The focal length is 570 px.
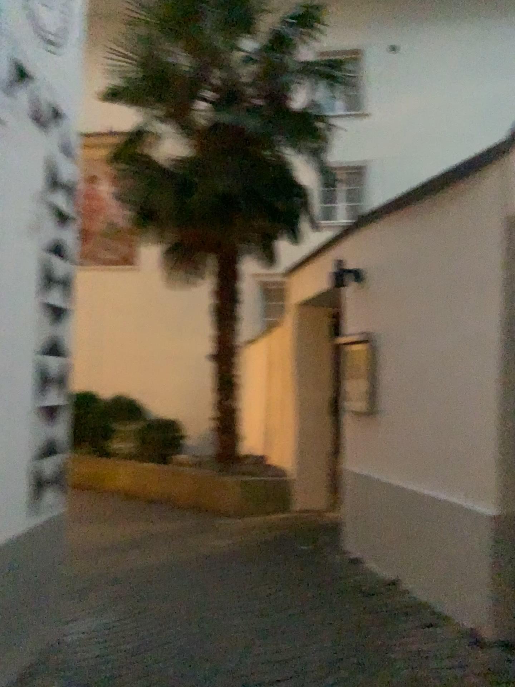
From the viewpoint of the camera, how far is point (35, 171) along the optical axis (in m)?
2.72

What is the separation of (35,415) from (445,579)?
2.28 metres

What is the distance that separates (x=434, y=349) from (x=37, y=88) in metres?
2.53

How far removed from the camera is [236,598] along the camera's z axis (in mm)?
3477

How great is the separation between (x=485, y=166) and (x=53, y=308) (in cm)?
246

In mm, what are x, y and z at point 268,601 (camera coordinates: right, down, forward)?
(70, 1574, 3410)

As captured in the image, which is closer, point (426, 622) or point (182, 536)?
point (426, 622)

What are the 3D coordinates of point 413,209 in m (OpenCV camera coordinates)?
(1.01, -0.82, 3.72)

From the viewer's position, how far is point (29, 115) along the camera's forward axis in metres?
2.65

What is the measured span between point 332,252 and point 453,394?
1.96 m

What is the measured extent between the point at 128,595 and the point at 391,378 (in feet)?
7.07

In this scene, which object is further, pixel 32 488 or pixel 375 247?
pixel 375 247

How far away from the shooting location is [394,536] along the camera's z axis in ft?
11.8

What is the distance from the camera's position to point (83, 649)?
2783 mm

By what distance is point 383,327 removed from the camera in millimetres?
3949

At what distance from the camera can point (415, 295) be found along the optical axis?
3619 mm

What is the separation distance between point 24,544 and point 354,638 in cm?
169

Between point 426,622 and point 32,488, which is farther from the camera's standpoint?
point 426,622

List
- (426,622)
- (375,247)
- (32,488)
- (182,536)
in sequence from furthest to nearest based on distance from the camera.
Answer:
(182,536) > (375,247) > (426,622) > (32,488)

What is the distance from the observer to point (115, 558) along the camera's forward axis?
171 inches

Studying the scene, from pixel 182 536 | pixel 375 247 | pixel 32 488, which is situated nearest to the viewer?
pixel 32 488

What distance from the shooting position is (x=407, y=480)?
356cm

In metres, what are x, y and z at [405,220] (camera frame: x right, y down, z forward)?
(0.98, -0.77, 3.80)
